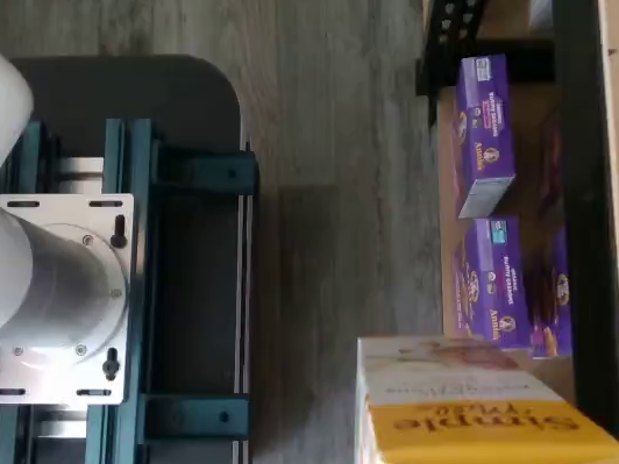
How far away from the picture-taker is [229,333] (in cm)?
68.5

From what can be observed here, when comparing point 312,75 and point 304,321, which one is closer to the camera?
point 304,321

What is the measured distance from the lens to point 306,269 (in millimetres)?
1024

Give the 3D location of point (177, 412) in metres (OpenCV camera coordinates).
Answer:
(-0.121, 0.165, 0.640)

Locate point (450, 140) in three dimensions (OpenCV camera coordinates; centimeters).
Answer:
(19.5, -12.6, 97.2)

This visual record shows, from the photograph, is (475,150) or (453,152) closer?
(475,150)

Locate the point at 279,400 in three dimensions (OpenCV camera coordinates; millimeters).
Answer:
(-42, 239, 984)

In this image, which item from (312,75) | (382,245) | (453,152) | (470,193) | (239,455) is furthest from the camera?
(312,75)

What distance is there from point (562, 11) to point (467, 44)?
0.55 meters

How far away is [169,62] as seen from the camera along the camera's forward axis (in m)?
0.75

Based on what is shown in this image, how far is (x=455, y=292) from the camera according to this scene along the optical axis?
35.71 inches

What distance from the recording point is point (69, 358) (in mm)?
611

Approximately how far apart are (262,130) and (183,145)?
0.36 metres

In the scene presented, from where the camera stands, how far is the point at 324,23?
1.11 meters

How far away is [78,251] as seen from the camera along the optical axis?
1.922 ft

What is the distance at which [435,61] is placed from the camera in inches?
36.94

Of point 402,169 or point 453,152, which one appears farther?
point 402,169

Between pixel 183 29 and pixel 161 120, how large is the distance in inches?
17.60

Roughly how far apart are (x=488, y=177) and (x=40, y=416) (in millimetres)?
508

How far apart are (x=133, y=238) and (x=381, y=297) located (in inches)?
18.16

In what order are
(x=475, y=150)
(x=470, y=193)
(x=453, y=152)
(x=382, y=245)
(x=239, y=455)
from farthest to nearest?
1. (x=382, y=245)
2. (x=453, y=152)
3. (x=470, y=193)
4. (x=475, y=150)
5. (x=239, y=455)

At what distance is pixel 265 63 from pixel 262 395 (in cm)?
50.7

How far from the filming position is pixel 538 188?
3.085 feet
